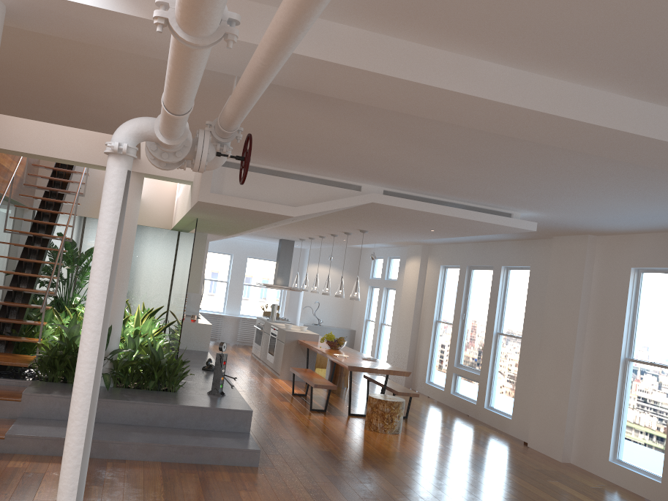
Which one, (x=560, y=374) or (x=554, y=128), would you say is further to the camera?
(x=560, y=374)

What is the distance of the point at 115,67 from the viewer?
357 centimetres

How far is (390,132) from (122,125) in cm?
190

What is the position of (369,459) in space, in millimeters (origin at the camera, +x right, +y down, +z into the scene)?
(362, 2113, 6524)

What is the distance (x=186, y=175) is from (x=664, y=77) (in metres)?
4.90

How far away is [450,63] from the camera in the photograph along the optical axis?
296 centimetres

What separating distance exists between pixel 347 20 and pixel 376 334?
38.9 feet

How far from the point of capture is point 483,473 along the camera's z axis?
21.6 feet

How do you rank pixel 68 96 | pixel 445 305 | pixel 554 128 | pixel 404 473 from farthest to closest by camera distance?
1. pixel 445 305
2. pixel 404 473
3. pixel 68 96
4. pixel 554 128

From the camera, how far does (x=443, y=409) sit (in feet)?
33.6

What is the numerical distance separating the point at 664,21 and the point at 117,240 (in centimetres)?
235

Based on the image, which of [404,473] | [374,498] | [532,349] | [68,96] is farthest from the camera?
[532,349]

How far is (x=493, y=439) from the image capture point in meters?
8.42

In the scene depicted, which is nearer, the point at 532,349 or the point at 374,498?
the point at 374,498

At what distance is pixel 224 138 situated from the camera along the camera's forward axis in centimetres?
343

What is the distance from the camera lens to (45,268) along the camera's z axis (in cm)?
911

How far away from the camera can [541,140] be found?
3594mm

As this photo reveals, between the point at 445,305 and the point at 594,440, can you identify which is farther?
the point at 445,305

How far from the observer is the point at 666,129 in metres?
3.30

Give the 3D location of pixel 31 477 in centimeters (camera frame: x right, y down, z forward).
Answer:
(-221, 166, 470)

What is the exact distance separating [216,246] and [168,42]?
12976mm

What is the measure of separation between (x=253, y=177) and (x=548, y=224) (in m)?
3.46

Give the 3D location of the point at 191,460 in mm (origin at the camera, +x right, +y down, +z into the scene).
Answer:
(-1233, 1815, 5567)
